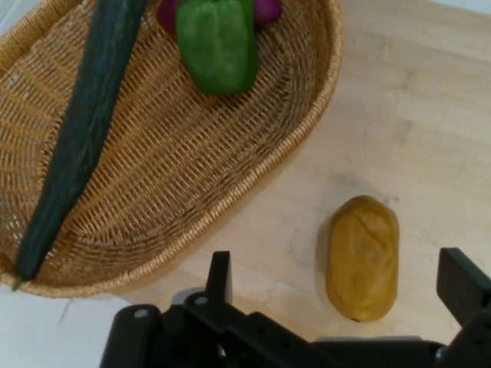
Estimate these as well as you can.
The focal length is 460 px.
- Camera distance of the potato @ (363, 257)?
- Somewhere near 32.4 centimeters.
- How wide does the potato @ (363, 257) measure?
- I'd put it at 4.9 centimeters.
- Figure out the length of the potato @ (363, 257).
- About 9.1 centimeters, I think.
